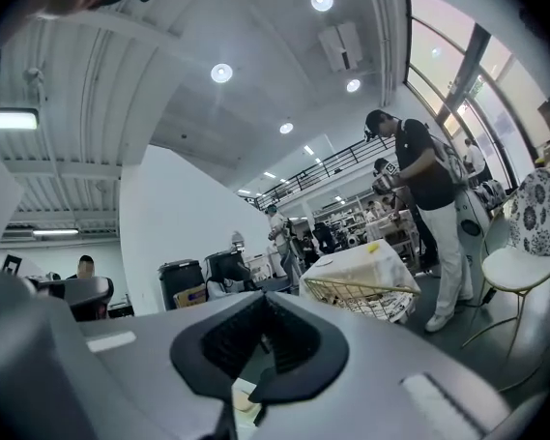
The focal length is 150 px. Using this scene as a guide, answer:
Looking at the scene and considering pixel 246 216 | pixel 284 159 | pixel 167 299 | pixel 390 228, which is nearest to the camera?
pixel 167 299

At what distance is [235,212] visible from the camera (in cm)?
384.3

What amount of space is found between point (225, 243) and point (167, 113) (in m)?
4.85

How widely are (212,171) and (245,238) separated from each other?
5.09 meters

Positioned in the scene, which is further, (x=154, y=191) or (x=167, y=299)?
(x=154, y=191)

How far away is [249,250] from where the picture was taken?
3.73 metres

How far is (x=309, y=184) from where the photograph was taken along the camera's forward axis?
6.39 metres

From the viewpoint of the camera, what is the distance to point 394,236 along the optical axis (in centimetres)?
175.3

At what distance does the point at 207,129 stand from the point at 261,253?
5134 mm

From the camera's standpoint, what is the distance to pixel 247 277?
6.205 feet

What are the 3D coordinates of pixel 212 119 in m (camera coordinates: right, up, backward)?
(-2.293, 3.770, -4.519)

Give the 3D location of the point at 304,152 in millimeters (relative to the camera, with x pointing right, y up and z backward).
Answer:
(1582, 3512, -7152)

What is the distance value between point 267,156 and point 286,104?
2.83 metres

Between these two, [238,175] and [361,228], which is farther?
[238,175]

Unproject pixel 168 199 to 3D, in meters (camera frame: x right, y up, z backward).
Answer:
(-1.899, 0.369, -2.227)

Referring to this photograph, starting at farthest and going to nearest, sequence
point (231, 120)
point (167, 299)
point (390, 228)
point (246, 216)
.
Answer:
point (231, 120) → point (246, 216) → point (390, 228) → point (167, 299)

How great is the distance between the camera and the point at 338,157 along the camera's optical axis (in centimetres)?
581.4

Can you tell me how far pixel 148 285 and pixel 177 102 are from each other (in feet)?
17.57

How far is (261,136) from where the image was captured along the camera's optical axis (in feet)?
19.90

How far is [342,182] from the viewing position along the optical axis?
5290mm

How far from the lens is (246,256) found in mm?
3550

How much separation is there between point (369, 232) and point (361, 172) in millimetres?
3875

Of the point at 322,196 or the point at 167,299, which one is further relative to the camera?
the point at 322,196
